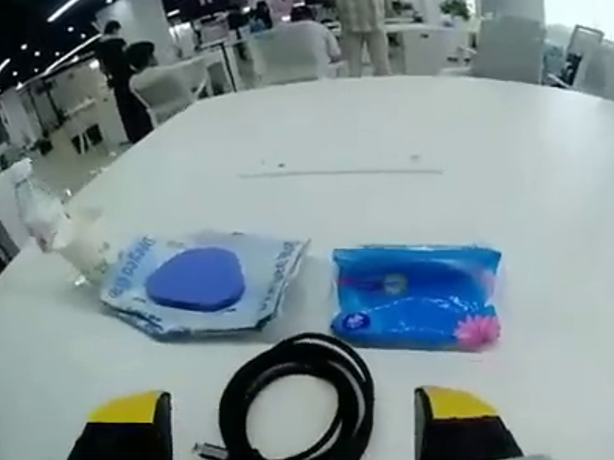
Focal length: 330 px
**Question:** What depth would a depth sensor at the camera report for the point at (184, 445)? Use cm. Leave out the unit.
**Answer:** 18.0

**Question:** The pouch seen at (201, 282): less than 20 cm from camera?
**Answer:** Nope.

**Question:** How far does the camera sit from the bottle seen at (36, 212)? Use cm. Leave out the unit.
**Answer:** 28.1

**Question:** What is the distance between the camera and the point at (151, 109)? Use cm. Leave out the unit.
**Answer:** 268.6

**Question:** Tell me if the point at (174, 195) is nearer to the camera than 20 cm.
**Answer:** Nope.

